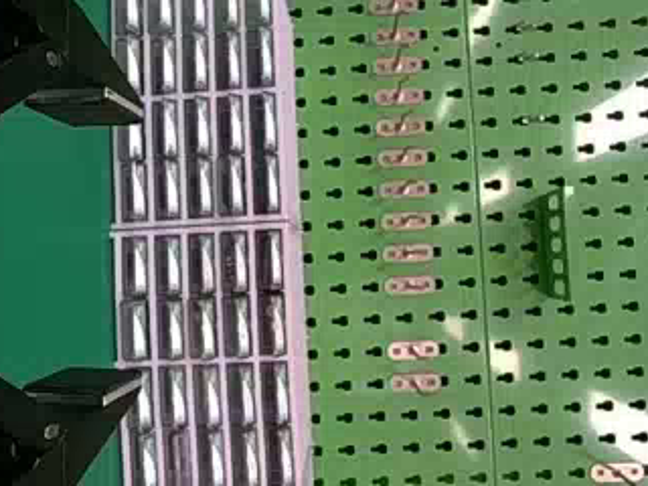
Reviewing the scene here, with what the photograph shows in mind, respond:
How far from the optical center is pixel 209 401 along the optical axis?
20.51 inches

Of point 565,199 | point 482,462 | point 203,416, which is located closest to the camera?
point 203,416

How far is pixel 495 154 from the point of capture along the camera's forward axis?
68.1 centimetres

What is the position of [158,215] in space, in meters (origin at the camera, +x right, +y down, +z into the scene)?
(-0.203, -0.034, 0.545)

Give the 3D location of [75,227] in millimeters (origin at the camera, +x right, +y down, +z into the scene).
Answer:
(-269, -16, 481)

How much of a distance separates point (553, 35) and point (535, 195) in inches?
9.24

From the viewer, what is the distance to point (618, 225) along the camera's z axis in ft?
2.129

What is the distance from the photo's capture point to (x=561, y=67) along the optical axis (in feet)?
2.051

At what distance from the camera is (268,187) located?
53.0cm

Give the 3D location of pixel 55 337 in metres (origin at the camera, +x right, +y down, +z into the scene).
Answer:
(-0.263, 0.093, 0.433)

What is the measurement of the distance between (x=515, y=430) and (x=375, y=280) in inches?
12.12

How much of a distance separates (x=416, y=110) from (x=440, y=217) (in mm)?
165

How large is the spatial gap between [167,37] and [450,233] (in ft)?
1.567

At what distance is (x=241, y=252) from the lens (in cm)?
52.6

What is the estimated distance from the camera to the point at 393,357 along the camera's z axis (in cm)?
66.0

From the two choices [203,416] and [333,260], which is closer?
[203,416]

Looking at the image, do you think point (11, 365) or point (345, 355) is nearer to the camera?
point (11, 365)

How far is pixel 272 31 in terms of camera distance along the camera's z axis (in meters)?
0.548

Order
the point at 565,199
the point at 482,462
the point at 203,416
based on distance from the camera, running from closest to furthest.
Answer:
the point at 203,416 → the point at 565,199 → the point at 482,462

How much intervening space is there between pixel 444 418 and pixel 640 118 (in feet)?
1.761

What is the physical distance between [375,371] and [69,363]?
15.96 inches

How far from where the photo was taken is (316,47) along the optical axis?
65.6 centimetres
